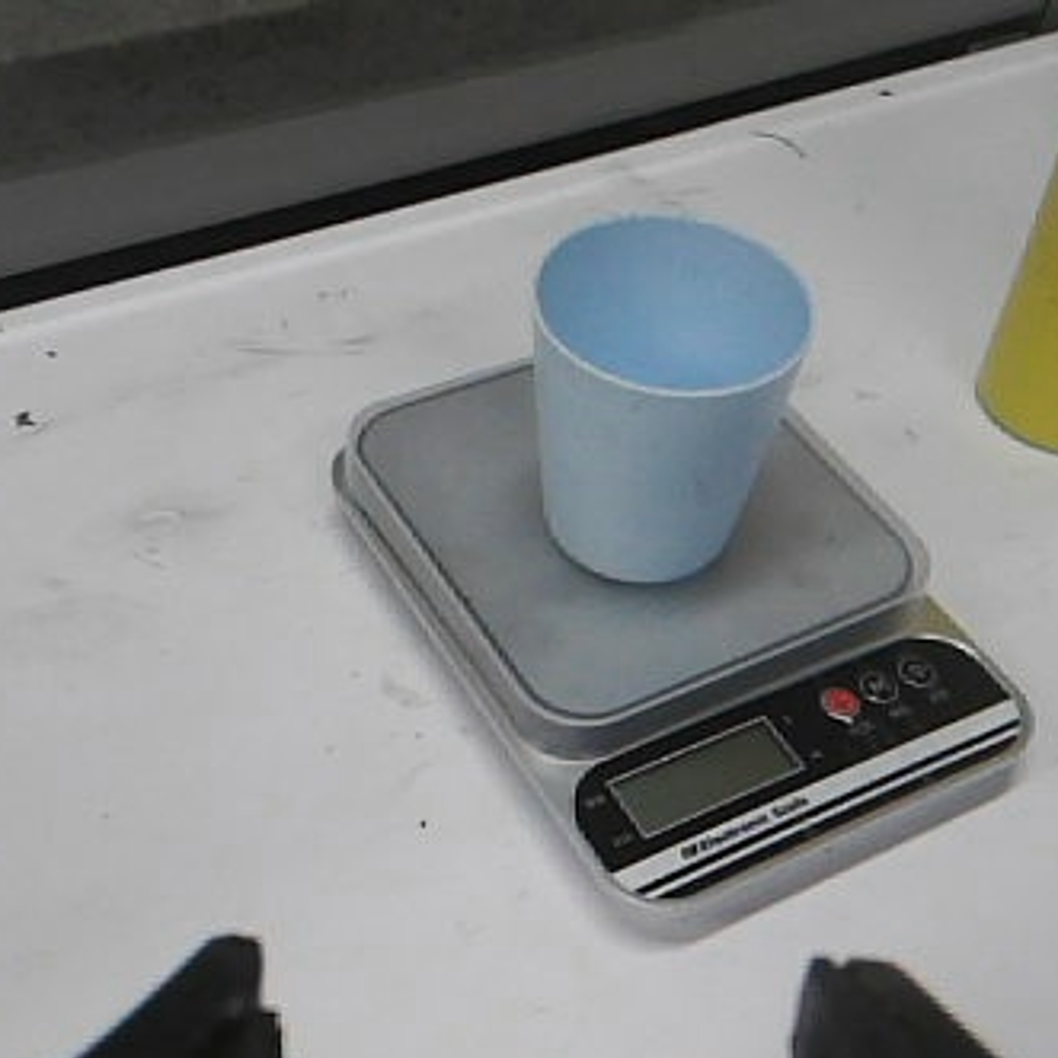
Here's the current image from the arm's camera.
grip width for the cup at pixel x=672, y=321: 6.6 cm.
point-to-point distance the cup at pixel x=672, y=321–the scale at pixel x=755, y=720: 11.7 cm.
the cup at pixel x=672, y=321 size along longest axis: 10.0 cm.
